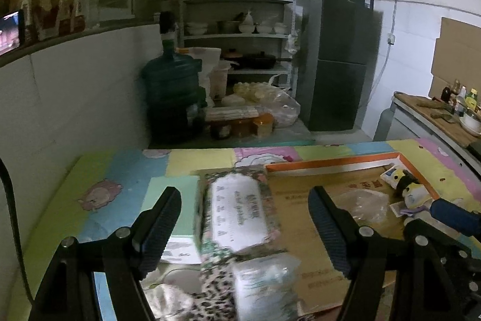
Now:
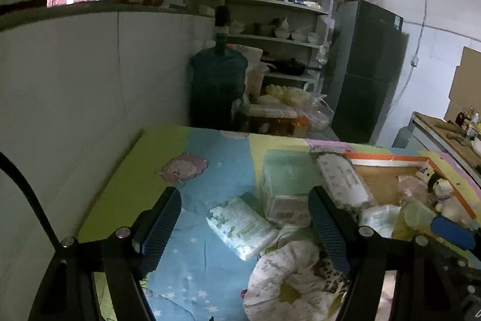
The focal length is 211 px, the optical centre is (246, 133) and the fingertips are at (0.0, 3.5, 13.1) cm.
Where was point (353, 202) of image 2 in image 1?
[237, 246]
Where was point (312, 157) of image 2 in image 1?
[209, 180]
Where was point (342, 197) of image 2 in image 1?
[224, 239]
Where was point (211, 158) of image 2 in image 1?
[125, 183]
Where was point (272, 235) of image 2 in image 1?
[158, 271]
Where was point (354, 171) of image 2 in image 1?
[260, 197]
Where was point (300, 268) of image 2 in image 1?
[166, 315]
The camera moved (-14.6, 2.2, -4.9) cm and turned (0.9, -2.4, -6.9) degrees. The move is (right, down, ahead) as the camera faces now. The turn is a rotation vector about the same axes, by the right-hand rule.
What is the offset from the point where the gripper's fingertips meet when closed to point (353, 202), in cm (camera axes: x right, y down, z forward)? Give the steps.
In image 1: (237, 246)
Lens distortion: too large to triangulate
Depth by eye ≈ 22.5 cm
Right of the camera ≈ 13.2 cm
Down from the camera ≈ 8.5 cm
Offset = (right, down, depth) - fingertips = (13.2, 8.5, 22.5) - (0.0, 3.5, 13.1) = (13.2, 5.0, 9.4) cm
Between the fingers? no
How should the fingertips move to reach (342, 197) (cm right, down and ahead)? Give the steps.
In image 1: (224, 239)
Lens distortion: too large to triangulate
Depth by eye ≈ 23.2 cm
Right of the camera ≈ 11.9 cm
Down from the camera ≈ 8.0 cm
Offset = (right, down, depth) - fingertips = (11.9, 8.0, 23.2) - (0.0, 3.5, 13.1) = (11.9, 4.5, 10.1) cm
Between the fingers? no
